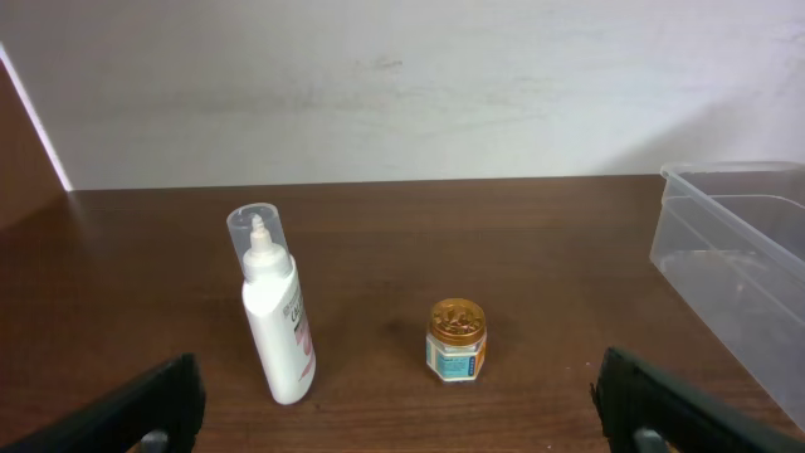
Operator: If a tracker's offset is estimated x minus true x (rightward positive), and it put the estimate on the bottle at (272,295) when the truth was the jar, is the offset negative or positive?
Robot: negative
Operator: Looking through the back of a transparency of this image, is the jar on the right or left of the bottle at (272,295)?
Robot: left
